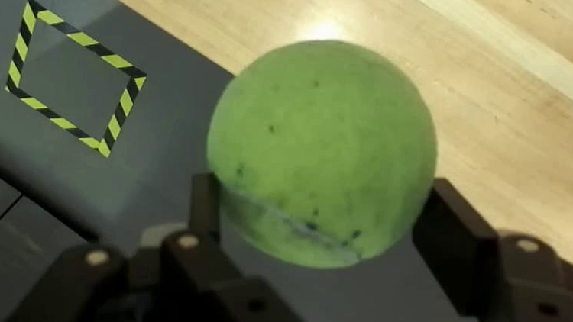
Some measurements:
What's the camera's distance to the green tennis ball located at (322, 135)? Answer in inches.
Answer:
5.4 inches.
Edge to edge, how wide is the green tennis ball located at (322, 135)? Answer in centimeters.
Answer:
5.8 centimeters.
